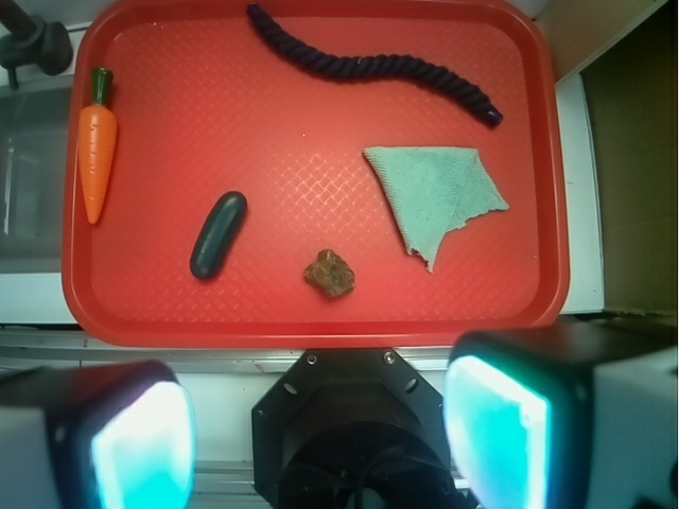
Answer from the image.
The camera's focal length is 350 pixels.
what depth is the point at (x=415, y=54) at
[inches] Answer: 12in
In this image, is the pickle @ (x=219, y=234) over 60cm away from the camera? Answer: no
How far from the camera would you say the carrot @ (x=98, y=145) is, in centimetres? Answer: 27cm
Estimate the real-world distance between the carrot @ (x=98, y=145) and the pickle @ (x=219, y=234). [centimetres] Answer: 12cm
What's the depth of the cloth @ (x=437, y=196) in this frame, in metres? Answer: 0.29m
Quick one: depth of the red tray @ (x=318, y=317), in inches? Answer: 11in
